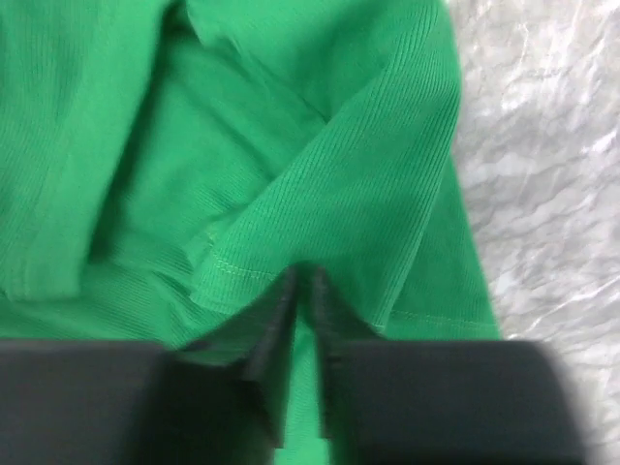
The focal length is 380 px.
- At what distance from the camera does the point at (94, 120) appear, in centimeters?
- Approx. 15.0 cm
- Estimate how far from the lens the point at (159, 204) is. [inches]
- Approx. 6.5 in
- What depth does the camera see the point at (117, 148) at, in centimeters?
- Approx. 15.3 cm
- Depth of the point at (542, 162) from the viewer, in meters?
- Approx. 0.173 m
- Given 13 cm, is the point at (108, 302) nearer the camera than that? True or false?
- False
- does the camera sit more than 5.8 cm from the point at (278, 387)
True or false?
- True
